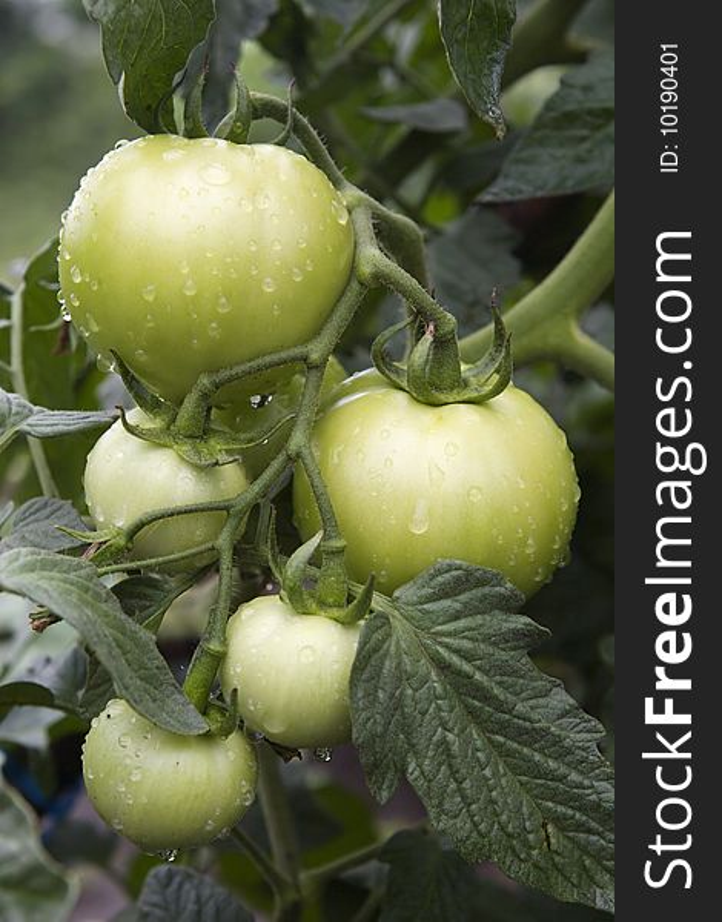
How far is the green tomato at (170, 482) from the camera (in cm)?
54.2
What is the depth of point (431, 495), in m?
0.563
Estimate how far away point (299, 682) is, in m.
0.526
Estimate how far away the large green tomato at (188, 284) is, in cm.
54.4
